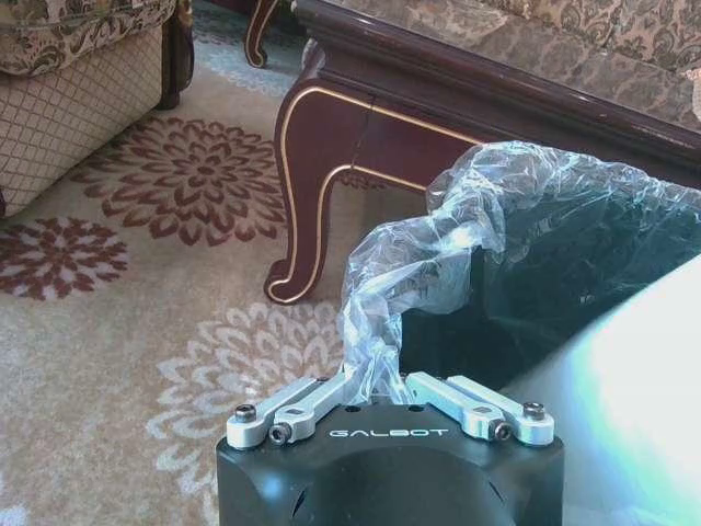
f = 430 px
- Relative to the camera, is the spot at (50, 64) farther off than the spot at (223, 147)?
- No.
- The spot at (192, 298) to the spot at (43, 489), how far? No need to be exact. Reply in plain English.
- The 3D distance between the spot at (192, 298) and the spot at (43, 489) comes to 13 inches.
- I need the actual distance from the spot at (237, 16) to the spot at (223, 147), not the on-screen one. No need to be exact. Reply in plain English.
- The estimated distance from the spot at (223, 147) to the spot at (237, 16) is 56 inches.
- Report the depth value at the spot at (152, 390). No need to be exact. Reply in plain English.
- The spot at (152, 390) sits 24 inches from the camera.
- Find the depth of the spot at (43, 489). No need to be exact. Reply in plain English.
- From the look of it, the spot at (43, 489) is 19 inches from the camera.
